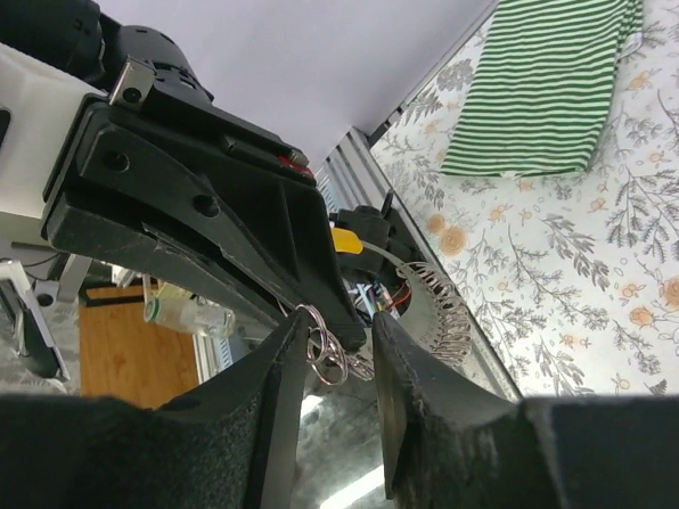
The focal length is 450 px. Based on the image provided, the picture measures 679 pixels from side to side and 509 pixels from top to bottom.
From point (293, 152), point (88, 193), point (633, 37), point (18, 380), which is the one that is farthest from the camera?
point (18, 380)

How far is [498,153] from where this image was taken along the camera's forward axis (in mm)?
562

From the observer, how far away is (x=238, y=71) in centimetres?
66.6

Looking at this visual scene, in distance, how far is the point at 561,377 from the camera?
45.1 centimetres

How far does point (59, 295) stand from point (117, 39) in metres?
0.67

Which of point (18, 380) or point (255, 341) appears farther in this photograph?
point (18, 380)

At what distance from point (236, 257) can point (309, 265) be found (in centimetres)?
3.7

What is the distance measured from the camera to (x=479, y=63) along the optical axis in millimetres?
628

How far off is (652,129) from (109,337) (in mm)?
2228

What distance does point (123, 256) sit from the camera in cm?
16.9

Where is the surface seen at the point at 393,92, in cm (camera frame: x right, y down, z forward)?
(9.5, -28.2, 78.0)

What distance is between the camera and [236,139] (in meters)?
0.19

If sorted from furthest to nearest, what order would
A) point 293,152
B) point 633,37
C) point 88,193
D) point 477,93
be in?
point 477,93 > point 633,37 > point 293,152 > point 88,193

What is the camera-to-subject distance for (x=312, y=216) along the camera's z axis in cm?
21.0

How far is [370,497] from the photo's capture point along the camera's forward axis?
22.46 inches

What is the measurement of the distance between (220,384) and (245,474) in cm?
2.9

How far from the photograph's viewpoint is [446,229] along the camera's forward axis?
1.981 ft

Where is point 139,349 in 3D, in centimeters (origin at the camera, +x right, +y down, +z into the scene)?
(-96.2, 45.6, 213.7)

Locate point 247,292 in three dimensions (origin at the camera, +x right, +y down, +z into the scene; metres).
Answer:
(-0.036, 0.015, 0.175)

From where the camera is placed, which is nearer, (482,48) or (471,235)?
(471,235)

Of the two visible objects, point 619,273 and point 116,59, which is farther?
point 619,273

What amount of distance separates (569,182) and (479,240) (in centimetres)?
12.2

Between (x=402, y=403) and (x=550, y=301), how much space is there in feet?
1.52
